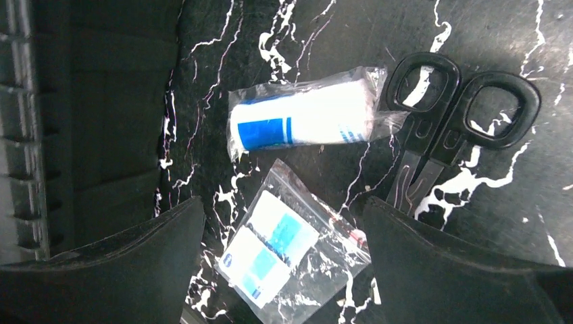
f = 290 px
Assuming the lens faces south, is the wrapped roll at 304,121 west or east of the scissors at 439,128?
(1) west (2) east
2
To set a sponge in the opposite half of the image from the scissors at 439,128, should the robot put it in the right or left half?
(1) left (2) right
1
